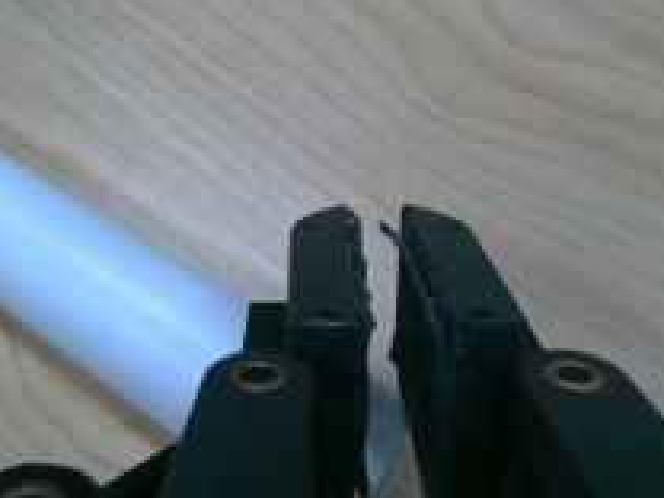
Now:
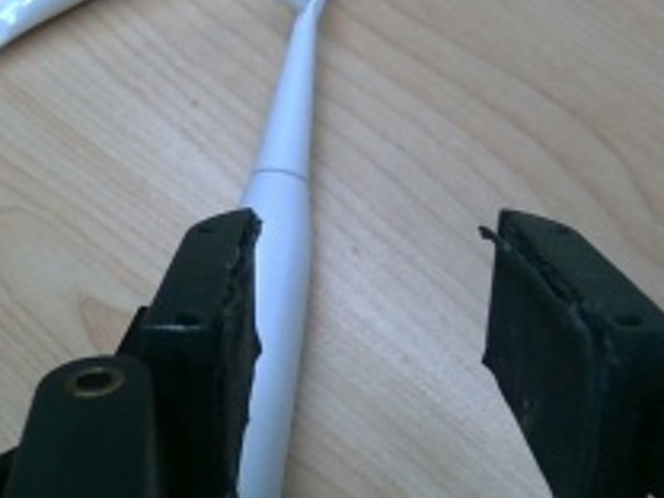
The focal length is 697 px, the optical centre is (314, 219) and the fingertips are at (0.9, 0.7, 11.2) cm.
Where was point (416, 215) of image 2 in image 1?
[247, 53]
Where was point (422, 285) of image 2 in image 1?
[247, 117]
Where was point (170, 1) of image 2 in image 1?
out of view
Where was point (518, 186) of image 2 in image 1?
[361, 22]
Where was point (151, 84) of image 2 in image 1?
out of view
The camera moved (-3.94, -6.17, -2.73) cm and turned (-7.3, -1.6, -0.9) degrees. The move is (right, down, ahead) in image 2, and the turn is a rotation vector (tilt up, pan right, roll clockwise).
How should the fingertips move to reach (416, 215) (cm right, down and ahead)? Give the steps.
Same point in image 1: (247, 53)
Lens distortion: small
Corrected for the turn = (247, 53) rotated by (7.3, 1.6, 0.9) degrees = (268, -45)
Disparity in y = -45 - 215 = -260 px
Pixels from centre = -45 - 219 = -264 px
Depth = (focal length × move down - pixels from centre × move ahead) / disparity = (697 × (-6.17) - (-264) × (-2.73)) / (-260) = (-4300.49 - 720.72) / (-260) = -5021.21 / (-260) = 19.3 cm
Right of the camera = (x - centre x) × depth / focal length = (416 - 314) × 19.3 / 697 = 2.8 cm
Down from the camera = (y - centre y) × depth / focal length = (215 - 219) × 19.3 / 697 = -0.1 cm
Offset = (right, down, depth) - fingertips = (2.8, -0.1, 19.3) - (0.9, 0.7, 11.2) = (1.9, -0.8, 8.1) cm
Between the fingers? no
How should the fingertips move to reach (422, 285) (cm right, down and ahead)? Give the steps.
Same point in image 1: (247, 117)
Lens distortion: small
Corrected for the turn = (247, 117) rotated by (7.3, 1.6, 0.9) degrees = (267, 23)
Disparity in y = 23 - 285 = -262 px
Pixels from centre = 23 - 219 = -196 px
Depth = (focal length × move down - pixels from centre × move ahead) / disparity = (697 × (-6.17) - (-196) × (-2.73)) / (-262) = (-4300.49 - 535.08) / (-262) = -4835.57 / (-262) = 18.5 cm
Right of the camera = (x - centre x) × depth / focal length = (422 - 314) × 18.5 / 697 = 2.9 cm
Down from the camera = (y - centre y) × depth / focal length = (285 - 219) × 18.5 / 697 = 1.8 cm
Offset = (right, down, depth) - fingertips = (2.9, 1.8, 18.5) - (0.9, 0.7, 11.2) = (2.0, 1.1, 7.3) cm
Between the fingers? no
